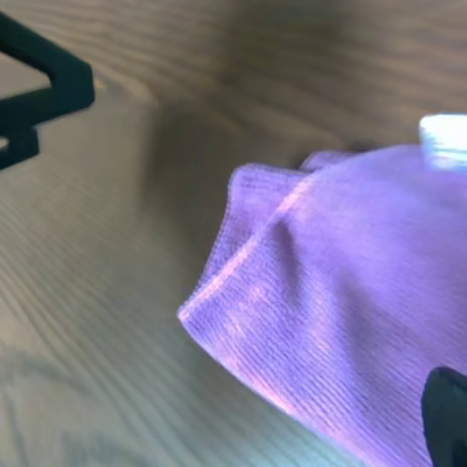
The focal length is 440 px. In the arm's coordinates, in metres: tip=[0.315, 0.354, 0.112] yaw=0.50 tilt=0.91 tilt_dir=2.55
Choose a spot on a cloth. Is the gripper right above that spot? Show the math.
Cloth: pixel (398, 268)
Spot straight below the gripper: (308, 406)
Gap right in the picture ≈ 0.036 m
Gap up in the picture ≈ 0.045 m
Picture right, in the arm's axes = (cos(yaw), sin(yaw)) = (cos(0.50), sin(0.50)) = (0.878, 0.479)
Picture up, in the arm's axes = (-sin(yaw), cos(yaw)) = (-0.479, 0.878)
Move = gap right × picture right + gap up × picture up = 0.036 × (0.878, 0.479) + 0.045 × (-0.479, 0.878) = (0.010, 0.057) m
New position = tip + move = (0.315, 0.354) + (0.010, 0.057) = (0.325, 0.411) m
Length of the move = √(0.010² + 0.057²) = 0.058 m
Lined up (within 0.02 m)? 0.058 ≥ 0.02, so no
